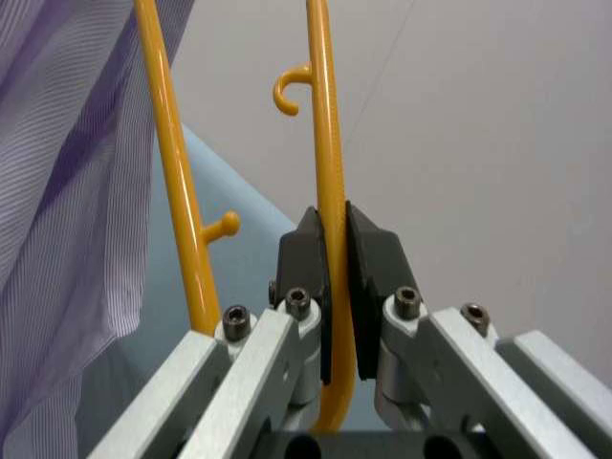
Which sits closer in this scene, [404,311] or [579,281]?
[404,311]

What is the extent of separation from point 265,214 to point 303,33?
0.335 meters

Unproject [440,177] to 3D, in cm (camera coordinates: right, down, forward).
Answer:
(27.0, -7.7, 62.3)

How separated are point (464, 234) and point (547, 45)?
300mm

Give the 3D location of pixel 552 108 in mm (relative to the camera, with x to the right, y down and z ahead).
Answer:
(450, -164, 568)

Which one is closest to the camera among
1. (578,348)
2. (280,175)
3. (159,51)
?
(159,51)

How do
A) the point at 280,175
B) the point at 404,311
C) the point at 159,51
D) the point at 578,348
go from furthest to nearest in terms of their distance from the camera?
the point at 280,175 > the point at 578,348 > the point at 159,51 > the point at 404,311

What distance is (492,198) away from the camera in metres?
0.586

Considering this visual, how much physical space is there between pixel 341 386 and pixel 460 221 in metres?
0.563

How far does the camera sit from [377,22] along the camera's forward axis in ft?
2.269

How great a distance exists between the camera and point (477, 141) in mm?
605

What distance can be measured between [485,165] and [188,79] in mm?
723

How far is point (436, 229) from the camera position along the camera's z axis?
0.615 metres

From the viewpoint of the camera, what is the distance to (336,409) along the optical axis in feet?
0.397

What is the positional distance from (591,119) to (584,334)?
27.7cm

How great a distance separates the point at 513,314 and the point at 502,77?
0.334 metres

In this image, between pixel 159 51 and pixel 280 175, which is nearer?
pixel 159 51

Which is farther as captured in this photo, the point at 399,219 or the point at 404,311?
the point at 399,219

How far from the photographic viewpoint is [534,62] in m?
0.585

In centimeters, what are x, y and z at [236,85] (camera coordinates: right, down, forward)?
(-16.8, -26.8, 78.2)

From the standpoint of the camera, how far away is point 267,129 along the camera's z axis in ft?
2.441

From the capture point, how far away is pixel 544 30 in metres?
0.583

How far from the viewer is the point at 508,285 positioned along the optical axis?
1.843ft
